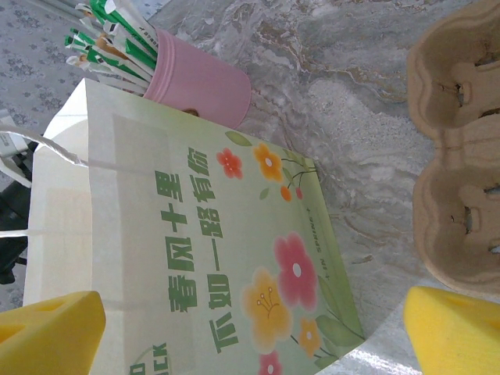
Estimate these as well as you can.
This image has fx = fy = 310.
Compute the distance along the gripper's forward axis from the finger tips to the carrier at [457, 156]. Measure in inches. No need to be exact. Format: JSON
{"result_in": 6}
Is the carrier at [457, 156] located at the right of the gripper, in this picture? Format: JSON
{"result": true}
